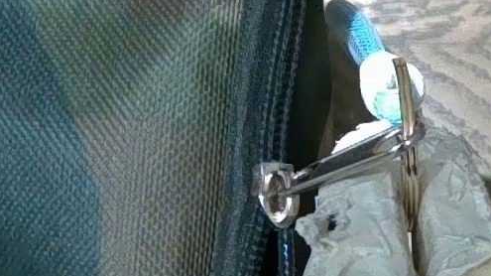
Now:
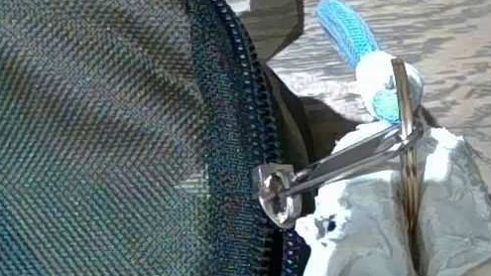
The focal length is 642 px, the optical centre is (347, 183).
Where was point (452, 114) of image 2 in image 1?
[459, 30]
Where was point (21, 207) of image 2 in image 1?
[49, 7]
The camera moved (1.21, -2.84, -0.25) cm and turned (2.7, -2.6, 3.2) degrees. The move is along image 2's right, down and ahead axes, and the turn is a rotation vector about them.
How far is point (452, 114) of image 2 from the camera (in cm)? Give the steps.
Same point in image 1: (459, 30)
Lens distortion: small
With the camera's turn undone = (459, 30) rotated by (-2.7, 2.6, -3.2) degrees = (480, 54)
Parallax in y = 54 - 114 = -60 px
Pixels from centre = 54 - 183 = -129 px
Depth = (focal length * move down - pixels from centre * move ahead) / parallax = (642 * (-2.84) - (-129) * (-0.25)) / (-60) = (-1823.28 - 32.25) / (-60) = -1855.53 / (-60) = 30.9 cm
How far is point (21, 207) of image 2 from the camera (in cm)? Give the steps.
Same point in image 1: (49, 7)
Lens distortion: small
With the camera's turn undone = (49, 7) rotated by (-2.7, 2.6, -3.2) degrees = (79, 58)
Parallax in y = 58 - 207 = -149 px
Pixels from centre = 58 - 183 = -125 px
Depth = (focal length * move down - pixels from centre * move ahead) / parallax = (642 * (-2.84) - (-125) * (-0.25)) / (-149) = (-1823.28 - 31.25) / (-149) = -1854.53 / (-149) = 12.4 cm
